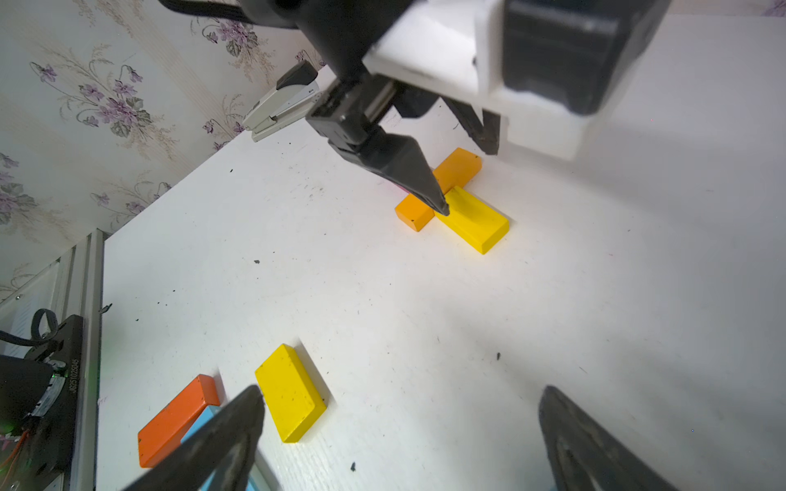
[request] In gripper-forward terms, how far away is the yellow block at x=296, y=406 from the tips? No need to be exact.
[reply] 6 cm forward.
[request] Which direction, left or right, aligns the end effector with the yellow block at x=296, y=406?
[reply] I'd say left.
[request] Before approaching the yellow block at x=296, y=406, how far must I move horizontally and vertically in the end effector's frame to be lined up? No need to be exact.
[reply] Move 7 cm left and 9 cm down.
